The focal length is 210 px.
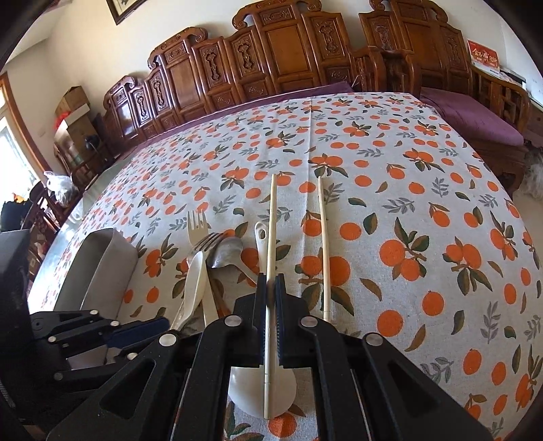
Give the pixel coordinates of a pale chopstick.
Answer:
(271, 216)

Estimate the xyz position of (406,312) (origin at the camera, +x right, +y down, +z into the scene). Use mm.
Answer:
(105, 64, 126)

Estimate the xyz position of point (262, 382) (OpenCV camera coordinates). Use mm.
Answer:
(-6, 103, 113)

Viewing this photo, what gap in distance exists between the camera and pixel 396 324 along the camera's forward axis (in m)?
0.124

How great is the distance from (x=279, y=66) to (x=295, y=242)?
1173 millimetres

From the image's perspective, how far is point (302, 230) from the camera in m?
0.207

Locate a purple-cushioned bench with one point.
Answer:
(475, 118)

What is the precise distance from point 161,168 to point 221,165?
0.219 meters

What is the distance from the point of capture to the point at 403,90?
53.4 cm

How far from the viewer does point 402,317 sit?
0.125 m

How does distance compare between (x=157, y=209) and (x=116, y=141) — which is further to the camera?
(x=116, y=141)

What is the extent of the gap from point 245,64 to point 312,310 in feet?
4.292

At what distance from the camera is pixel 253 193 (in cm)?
26.9

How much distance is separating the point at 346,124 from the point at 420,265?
29.3cm

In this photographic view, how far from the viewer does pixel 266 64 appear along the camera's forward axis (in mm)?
923

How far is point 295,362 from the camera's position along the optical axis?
0.216 feet

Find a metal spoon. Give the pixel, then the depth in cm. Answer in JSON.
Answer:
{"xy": [225, 252], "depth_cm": 20.4}

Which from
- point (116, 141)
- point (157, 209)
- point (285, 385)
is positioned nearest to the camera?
point (285, 385)

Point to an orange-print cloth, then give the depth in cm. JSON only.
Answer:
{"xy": [424, 203], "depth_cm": 18.2}

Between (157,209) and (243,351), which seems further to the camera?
(157,209)

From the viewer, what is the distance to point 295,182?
0.854 feet
